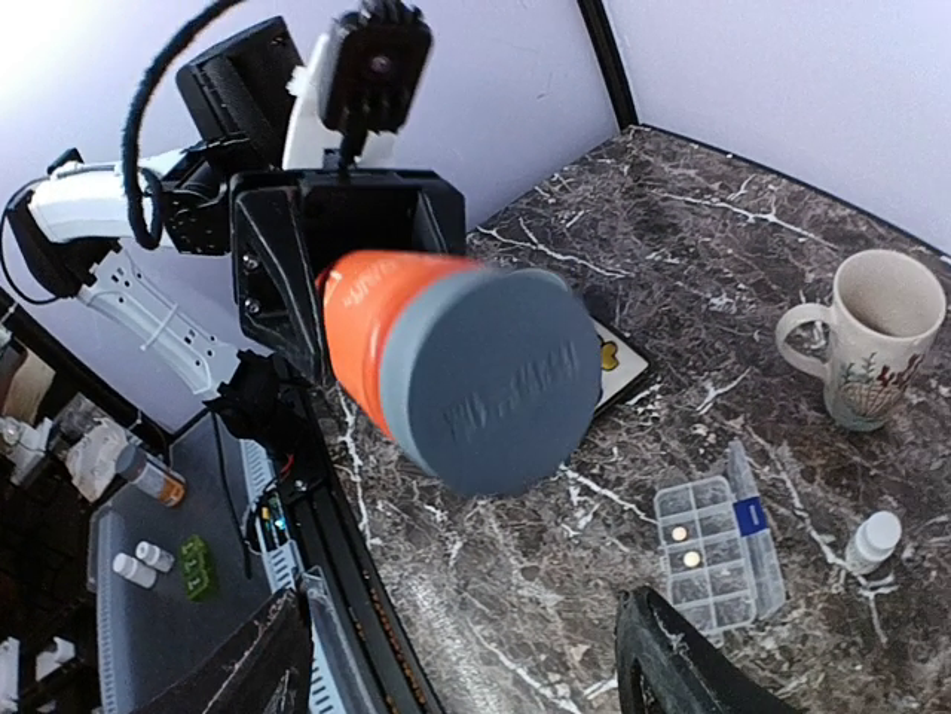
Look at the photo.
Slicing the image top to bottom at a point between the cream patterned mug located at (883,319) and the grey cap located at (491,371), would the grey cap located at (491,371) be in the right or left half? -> Left.
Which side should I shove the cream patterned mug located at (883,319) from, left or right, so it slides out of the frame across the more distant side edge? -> Right.
